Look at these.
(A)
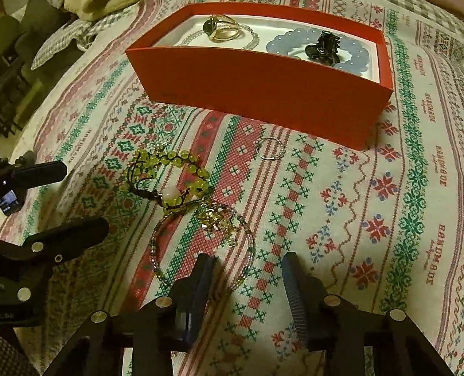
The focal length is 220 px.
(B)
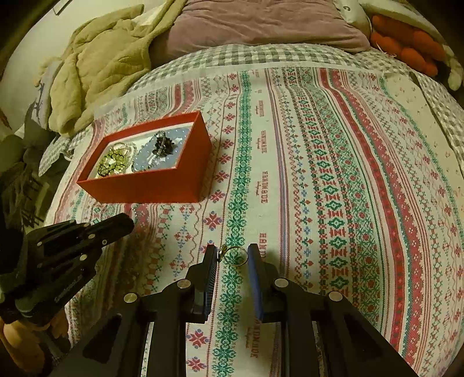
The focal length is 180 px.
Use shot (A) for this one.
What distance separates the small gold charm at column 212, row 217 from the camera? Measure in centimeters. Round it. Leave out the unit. 13
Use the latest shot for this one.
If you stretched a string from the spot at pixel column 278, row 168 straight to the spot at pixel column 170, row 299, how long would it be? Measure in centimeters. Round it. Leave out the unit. 16
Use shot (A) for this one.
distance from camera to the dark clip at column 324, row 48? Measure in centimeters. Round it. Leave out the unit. 12
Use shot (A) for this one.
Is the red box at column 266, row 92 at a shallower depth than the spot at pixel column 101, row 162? Yep
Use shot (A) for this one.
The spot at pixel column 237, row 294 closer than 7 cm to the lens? Nope
